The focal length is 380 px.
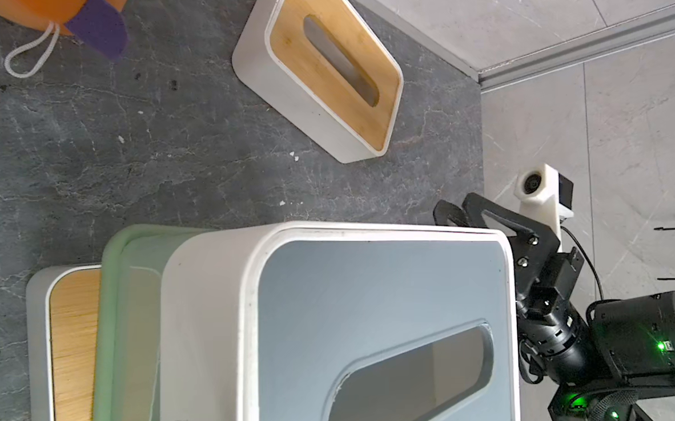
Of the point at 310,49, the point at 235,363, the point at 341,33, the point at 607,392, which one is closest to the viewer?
the point at 235,363

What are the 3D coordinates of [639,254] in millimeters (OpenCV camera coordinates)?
(518, 70, 604)

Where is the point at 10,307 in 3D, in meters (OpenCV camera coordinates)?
(-0.210, 0.060, 0.269)

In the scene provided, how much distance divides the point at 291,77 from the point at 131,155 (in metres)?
0.150

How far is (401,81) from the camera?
1.580 feet

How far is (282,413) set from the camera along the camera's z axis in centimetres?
11.0

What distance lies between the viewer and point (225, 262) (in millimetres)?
111

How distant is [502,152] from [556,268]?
57.0 centimetres

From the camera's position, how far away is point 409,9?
0.605 m

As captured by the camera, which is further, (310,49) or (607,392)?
(310,49)

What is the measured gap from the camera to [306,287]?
0.394 feet

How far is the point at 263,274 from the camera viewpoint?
4.35 inches

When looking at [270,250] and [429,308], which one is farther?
[429,308]

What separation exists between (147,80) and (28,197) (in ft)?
0.394

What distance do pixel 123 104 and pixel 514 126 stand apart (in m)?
0.710

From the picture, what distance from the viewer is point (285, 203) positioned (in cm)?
42.1

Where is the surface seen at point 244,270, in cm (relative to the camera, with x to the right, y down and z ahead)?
(-2.4, 1.5, 10.5)

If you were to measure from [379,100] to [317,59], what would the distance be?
96 mm

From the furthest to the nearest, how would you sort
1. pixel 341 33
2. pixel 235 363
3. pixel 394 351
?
pixel 341 33, pixel 394 351, pixel 235 363

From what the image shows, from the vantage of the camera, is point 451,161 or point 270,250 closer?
point 270,250

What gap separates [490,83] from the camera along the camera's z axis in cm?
80.0

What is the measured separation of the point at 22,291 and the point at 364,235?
0.847 ft

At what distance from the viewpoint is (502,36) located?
0.677 metres
